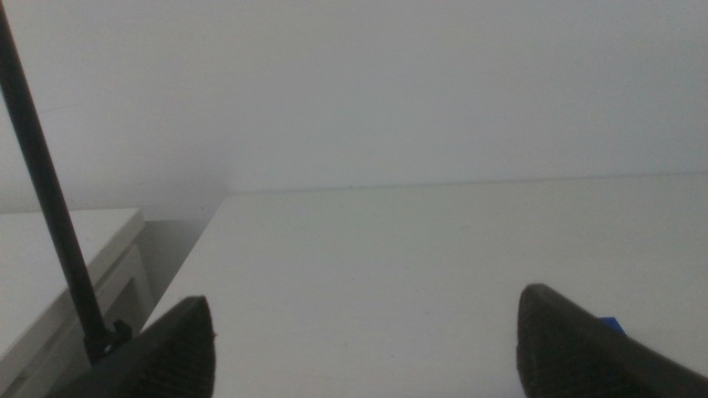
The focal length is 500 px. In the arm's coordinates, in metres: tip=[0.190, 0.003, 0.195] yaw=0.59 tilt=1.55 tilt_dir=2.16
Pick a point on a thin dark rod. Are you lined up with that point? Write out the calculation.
Thin dark rod: pixel (50, 210)
Where the gripper would land if it went straight down: below the image
Gap right in the image ≈ -0.266 m
Gap up in the image ≈ 0.297 m
Image right, in the arm's axes = (cos(yaw), sin(yaw)) = (cos(0.59), sin(0.59)) = (0.831, 0.556)
Image up, in the arm's axes = (-sin(yaw), cos(yaw)) = (-0.556, 0.831)
Move = gap right × image right + gap up × image up = -0.266 × (0.831, 0.556) + 0.297 × (-0.556, 0.831) = (-0.386, 0.099) m
Target = tip + move = (0.190, 0.003) + (-0.386, 0.099) = (-0.196, 0.102) m
Distance to move = √((-0.386)² + 0.099²) = 0.398 m
Lined up (within 0.02 m)? 0.398 ≥ 0.02, so no
